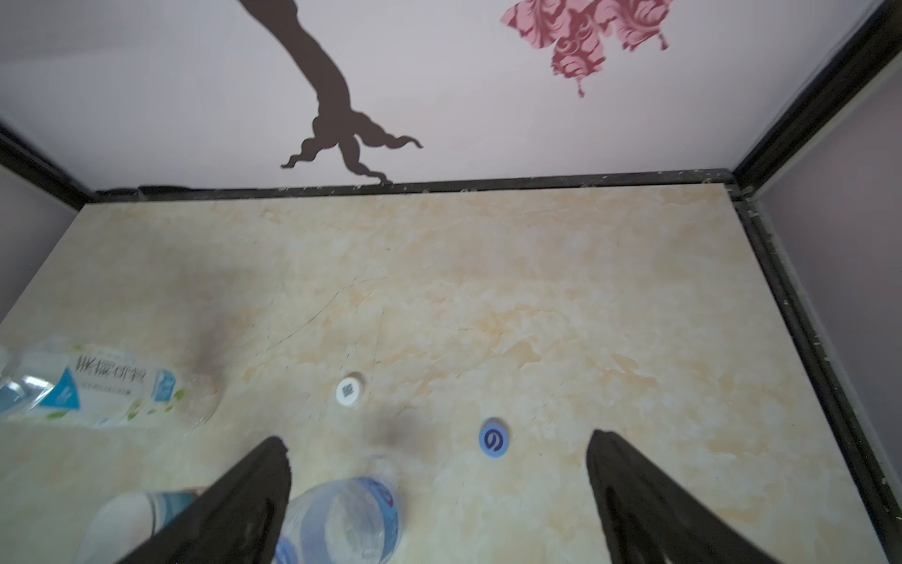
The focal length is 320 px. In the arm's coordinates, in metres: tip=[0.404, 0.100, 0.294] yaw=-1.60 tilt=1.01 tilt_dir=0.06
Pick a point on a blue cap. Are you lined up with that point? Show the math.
Blue cap: pixel (493, 438)
Where the gripper would land if lowered vertically: (477, 467)
Error right in the image ~ 0.019 m
Error up in the image ~ 0.026 m
Image right, in the arm's axes = (cos(yaw), sin(yaw)) = (cos(-1.60), sin(-1.60)) = (-0.029, -1.000)
Image up, in the arm's axes = (-sin(yaw), cos(yaw)) = (1.000, -0.029)
Move = error right * image right + error up * image up = 0.019 * (-0.029, -1.000) + 0.026 * (1.000, -0.029) = (0.025, -0.020) m
Goal = tip + move = (0.404, 0.100) + (0.025, -0.020) = (0.429, 0.080) m
Distance to move = sqrt(0.025**2 + (-0.020)**2) = 0.032 m
Lined up (within 0.02 m)? 0.032 >= 0.02, so no
